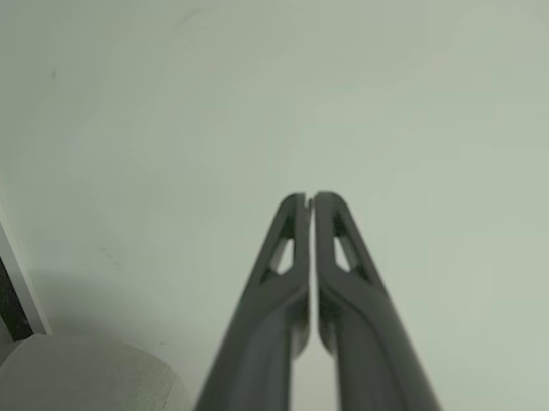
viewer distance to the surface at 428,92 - 58.1 centimeters
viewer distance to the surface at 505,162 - 62.8 centimeters
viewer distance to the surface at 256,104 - 60.2 centimeters
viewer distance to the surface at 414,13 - 52.7 centimeters
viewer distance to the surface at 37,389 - 64.6 centimeters
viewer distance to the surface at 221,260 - 75.6 centimeters
